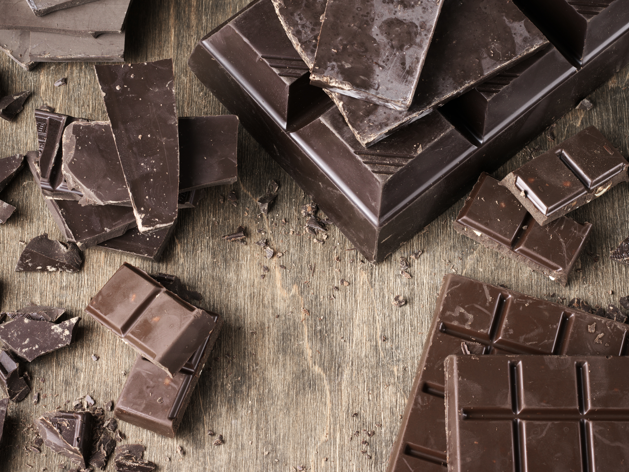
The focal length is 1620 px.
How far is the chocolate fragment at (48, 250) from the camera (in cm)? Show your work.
Endpoints: (17, 262), (81, 262)
True size ≈ 2.2 cm
Size in the image = 81 − 17 = 64 px
Depth = focal length × true size ÷ size in the image = 1620 × 2.2 ÷ 64 = 55.7 cm
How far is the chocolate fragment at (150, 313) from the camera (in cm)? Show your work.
Endpoints: (105, 282), (198, 348)
True size ≈ 3.7 cm
Size in the image = √((198 − 105)² + (348 − 282)²) = 114 px
Depth = focal length × true size ÷ size in the image = 1620 × 3.7 ÷ 114 = 52.6 cm
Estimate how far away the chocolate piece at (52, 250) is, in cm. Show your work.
Endpoints: (17, 261), (81, 262)
True size ≈ 2.2 cm
Size in the image = √((81 − 17)² + (262 − 261)²) = 64 px
Depth = focal length × true size ÷ size in the image = 1620 × 2.2 ÷ 64 = 55.7 cm
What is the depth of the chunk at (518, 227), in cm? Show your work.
Endpoints: (466, 200), (579, 255)
True size ≈ 4.2 cm
Size in the image = √((579 − 466)² + (255 − 200)²) = 126 px
Depth = focal length × true size ÷ size in the image = 1620 × 4.2 ÷ 126 = 54.0 cm
